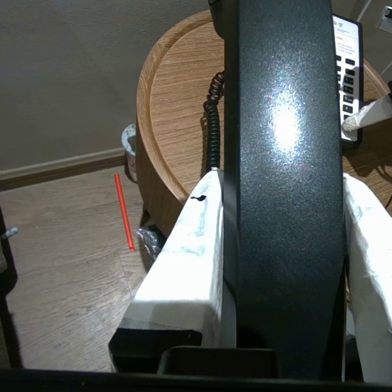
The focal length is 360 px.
- How far away from the viewer does the red straw at <124, 212> sit? A rough figure will do. Don't use digits.
- one hundred seven centimetres
- Quick one: depth of the spot at pixel <146, 159>? A rough figure will do. Don't use digits.
- forty-four centimetres
- Identify whichever of the handset at <285, 163> and the spot at pixel <12, 295> lies farther from the camera.
- the spot at pixel <12, 295>
- How far away does the spot at pixel <290, 341> sit from the point where this was shot? A rough figure will do. Don't use digits.
- eight centimetres
